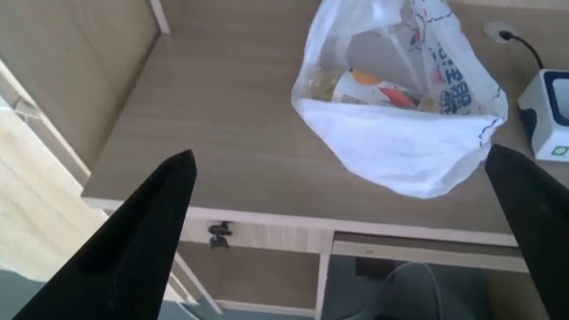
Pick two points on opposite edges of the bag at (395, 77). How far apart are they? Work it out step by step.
Real size ~ 19.4 cm
Endpoints: (317, 135), (461, 29)
Size in pixels = sqrt((461 - 317)**2 + (135 - 29)**2) = 179 px
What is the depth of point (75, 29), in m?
0.458
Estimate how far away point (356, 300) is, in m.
1.071
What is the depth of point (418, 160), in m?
0.415
